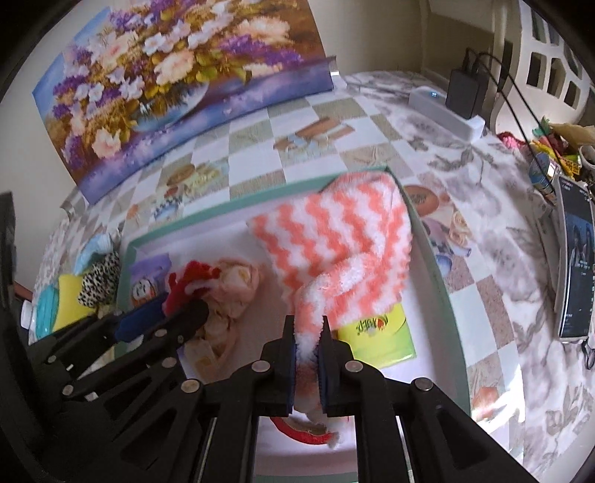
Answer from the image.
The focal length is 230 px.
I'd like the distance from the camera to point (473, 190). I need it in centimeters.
18.3 cm.

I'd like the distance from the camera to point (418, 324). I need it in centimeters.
14.8 cm.

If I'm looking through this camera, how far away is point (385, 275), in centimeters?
12.9 cm.

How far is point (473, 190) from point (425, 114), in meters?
0.146 m.

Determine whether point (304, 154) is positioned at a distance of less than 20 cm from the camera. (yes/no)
No.

